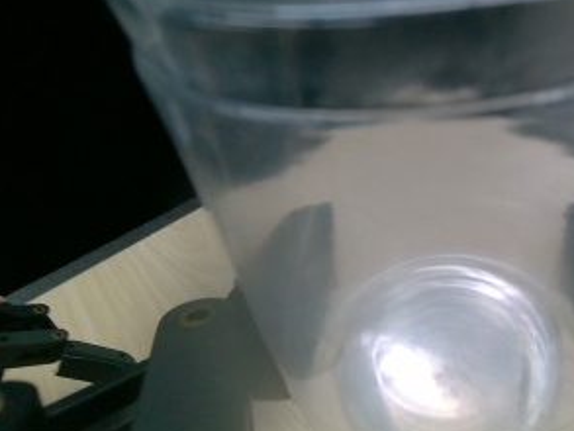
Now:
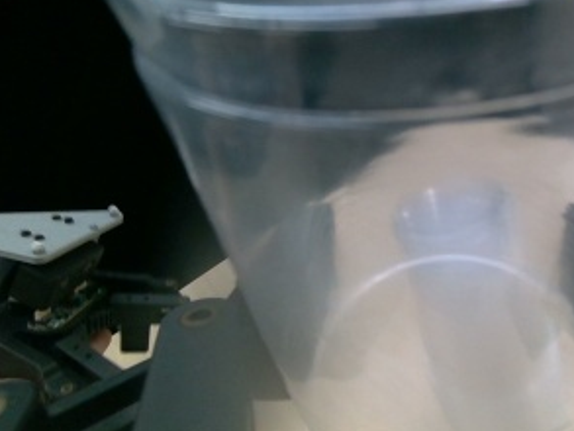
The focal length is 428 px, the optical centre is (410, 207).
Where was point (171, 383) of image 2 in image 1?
on the gripper
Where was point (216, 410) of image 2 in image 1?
on the gripper
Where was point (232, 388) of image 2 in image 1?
on the gripper
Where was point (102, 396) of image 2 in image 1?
on the gripper
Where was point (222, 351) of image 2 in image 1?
on the gripper
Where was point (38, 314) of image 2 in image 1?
out of view
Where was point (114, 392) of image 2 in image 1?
on the gripper
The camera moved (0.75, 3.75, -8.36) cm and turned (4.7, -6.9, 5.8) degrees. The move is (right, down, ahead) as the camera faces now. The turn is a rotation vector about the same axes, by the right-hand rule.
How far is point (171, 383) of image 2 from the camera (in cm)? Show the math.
Match in image 1: it moves with the camera, so can't triangulate
Depth ≈ 5.5 cm
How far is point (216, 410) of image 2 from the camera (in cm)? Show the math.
Match in image 1: it moves with the camera, so can't triangulate
Depth ≈ 5.0 cm
